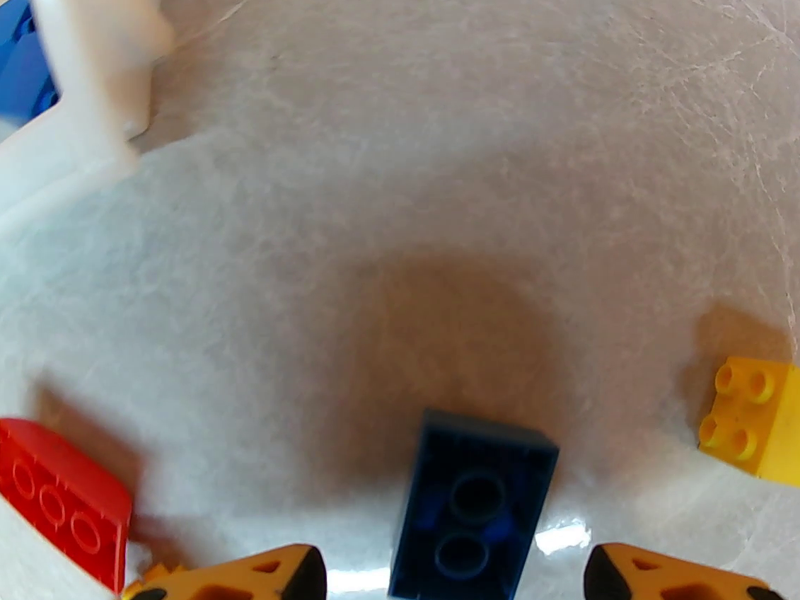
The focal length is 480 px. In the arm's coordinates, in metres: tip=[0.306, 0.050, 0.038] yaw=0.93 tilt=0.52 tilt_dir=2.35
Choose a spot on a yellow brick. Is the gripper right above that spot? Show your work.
Yellow brick: pixel (776, 427)
Going straight down, the gripper lands at: (449, 531)
Gap right in the image ≈ 0.085 m
Gap up in the image ≈ 0.020 m
Image right, in the arm's axes = (cos(yaw), sin(yaw)) = (cos(0.93), sin(0.93)) = (0.598, 0.802)
Image up, in the arm's axes = (-sin(yaw), cos(yaw)) = (-0.802, 0.598)
Move = gap right · image right + gap up · image up = 0.085 · (0.598, 0.802) + 0.020 · (-0.802, 0.598) = (0.035, 0.080) m
New position = tip + move = (0.306, 0.050) + (0.035, 0.080) = (0.341, 0.130) m
Length of the move = √(0.035² + 0.080²) = 0.087 m
Lined up (within 0.02 m)? 0.087 ≥ 0.02, so no
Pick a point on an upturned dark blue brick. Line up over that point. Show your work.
Upturned dark blue brick: pixel (475, 504)
Going straight down, the gripper lands at: (449, 531)
Gap right in the image ≈ 0.006 m
Gap up in the image ≈ 0.007 m
Image right, in the arm's axes = (cos(yaw), sin(yaw)) = (cos(0.93), sin(0.93)) = (0.598, 0.802)
Image up, in the arm's axes = (-sin(yaw), cos(yaw)) = (-0.802, 0.598)
Move = gap right · image right + gap up · image up = 0.006 · (0.598, 0.802) + 0.007 · (-0.802, 0.598) = (-0.002, 0.009) m
New position = tip + move = (0.306, 0.050) + (-0.002, 0.009) = (0.304, 0.059) m
Length of the move = √((-0.002)² + 0.009²) = 0.009 m
Lined up before the move (within 0.02 m)? 0.009 < 0.02, so yes
